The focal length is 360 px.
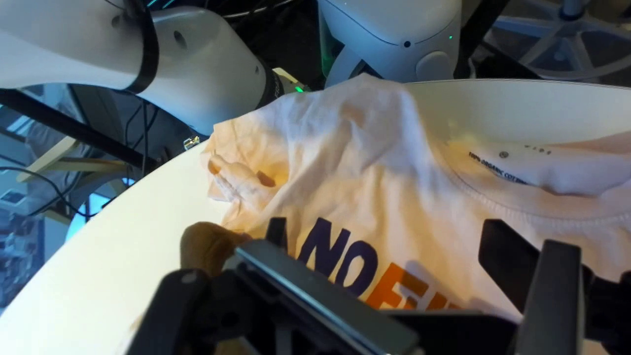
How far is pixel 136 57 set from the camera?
0.315 m

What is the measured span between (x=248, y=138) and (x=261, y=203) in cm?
7.1

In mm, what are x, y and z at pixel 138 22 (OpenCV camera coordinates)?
(-155, -136, 314)

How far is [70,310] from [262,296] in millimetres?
343

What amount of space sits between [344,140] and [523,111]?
11.7 cm

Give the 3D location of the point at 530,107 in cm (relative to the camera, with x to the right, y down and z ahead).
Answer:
(13.8, -4.6, 23.4)

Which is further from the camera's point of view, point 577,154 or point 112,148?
point 112,148

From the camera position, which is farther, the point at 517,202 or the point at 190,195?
the point at 190,195

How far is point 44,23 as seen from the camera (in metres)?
0.260

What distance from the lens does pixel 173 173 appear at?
360mm

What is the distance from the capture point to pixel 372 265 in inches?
9.04

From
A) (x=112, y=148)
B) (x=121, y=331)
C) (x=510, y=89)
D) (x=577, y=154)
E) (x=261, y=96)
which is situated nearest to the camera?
(x=577, y=154)

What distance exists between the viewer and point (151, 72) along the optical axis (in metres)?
0.325

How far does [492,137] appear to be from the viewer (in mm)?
238

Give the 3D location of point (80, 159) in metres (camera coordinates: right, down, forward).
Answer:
(-1.011, -0.085, 1.544)

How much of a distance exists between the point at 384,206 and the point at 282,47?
50.3 cm

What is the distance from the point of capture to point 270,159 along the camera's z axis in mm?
299

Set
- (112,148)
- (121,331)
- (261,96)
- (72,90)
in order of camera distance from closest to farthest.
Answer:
(121,331)
(261,96)
(112,148)
(72,90)

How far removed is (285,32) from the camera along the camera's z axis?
2.190ft

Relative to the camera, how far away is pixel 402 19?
0.304 meters

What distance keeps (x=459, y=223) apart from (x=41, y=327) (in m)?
0.395

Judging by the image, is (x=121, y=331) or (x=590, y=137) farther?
(x=121, y=331)

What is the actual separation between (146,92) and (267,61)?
35.2 centimetres
